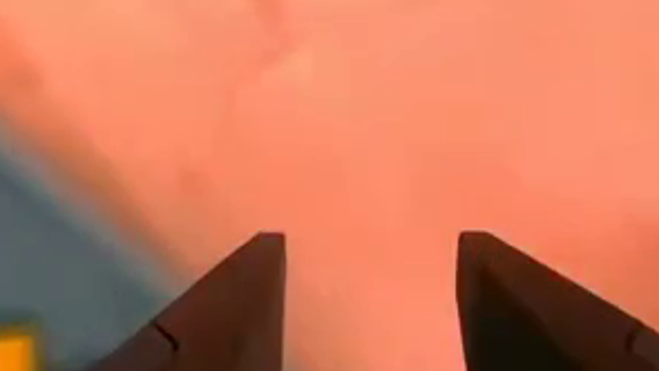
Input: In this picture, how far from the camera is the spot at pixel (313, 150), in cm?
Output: 25
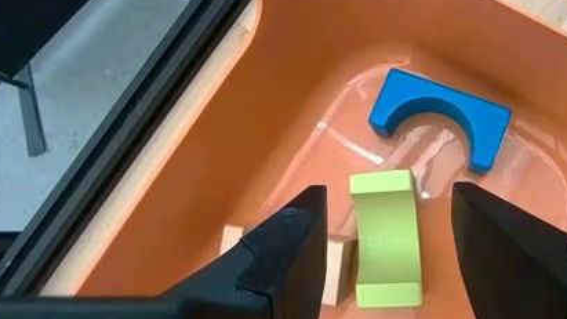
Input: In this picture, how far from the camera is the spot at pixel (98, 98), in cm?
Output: 131
